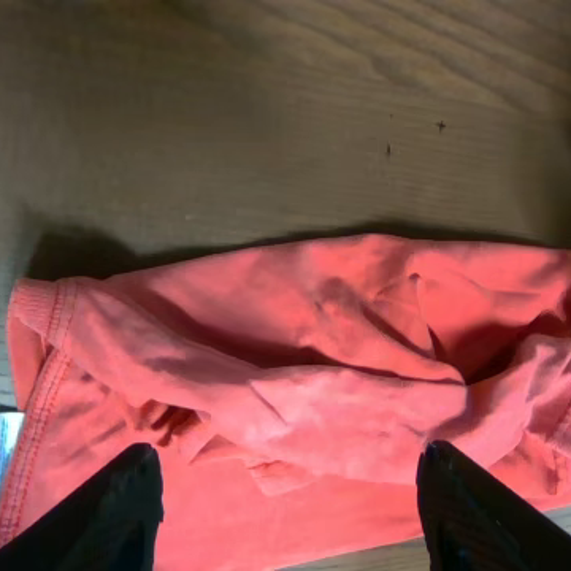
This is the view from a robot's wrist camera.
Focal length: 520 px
### Looking at the gripper, is the white care label located at (7, 425) off to its left or its right?
Left

### After going 0.064m forward, am I still short of the white care label located at (7, 425)? True or false?
True

